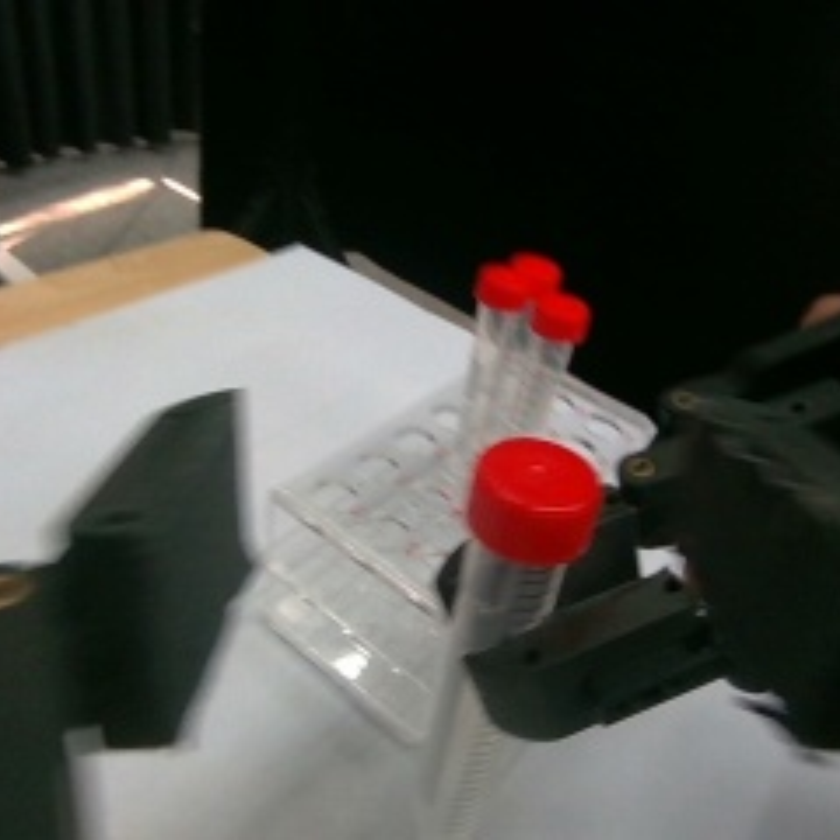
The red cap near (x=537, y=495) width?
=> approximately 0.019 meters
